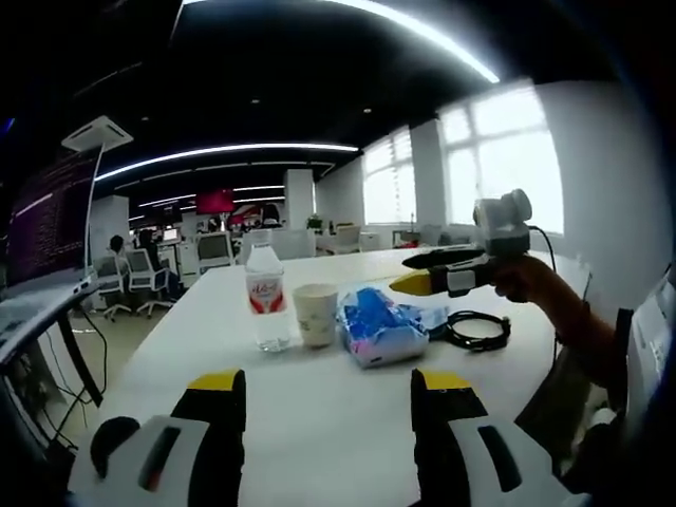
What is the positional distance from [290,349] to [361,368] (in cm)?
11.5

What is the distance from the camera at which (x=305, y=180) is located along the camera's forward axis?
222.72 inches

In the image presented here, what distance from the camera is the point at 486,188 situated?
2.09 m

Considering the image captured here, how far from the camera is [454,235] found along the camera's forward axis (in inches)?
94.35

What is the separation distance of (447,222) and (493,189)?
0.85m

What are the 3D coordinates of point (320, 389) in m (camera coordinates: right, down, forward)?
(-0.017, 0.142, 0.231)

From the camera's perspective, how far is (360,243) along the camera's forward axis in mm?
3639

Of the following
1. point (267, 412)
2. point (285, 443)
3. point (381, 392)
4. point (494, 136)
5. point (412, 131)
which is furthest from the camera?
point (412, 131)

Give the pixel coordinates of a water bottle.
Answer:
[268,298]

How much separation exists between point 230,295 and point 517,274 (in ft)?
2.13

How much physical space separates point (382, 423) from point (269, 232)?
0.28 metres

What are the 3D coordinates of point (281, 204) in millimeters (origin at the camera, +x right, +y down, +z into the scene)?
(-1430, -1643, 5706)

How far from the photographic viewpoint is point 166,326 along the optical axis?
36.7 centimetres

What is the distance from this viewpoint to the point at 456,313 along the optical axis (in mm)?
380

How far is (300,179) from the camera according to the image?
559.9cm

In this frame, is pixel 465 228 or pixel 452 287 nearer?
pixel 452 287

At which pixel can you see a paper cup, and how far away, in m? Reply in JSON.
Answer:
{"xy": [316, 314], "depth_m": 0.307}

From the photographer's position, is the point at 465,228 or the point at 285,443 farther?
the point at 465,228

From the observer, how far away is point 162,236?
9.408ft
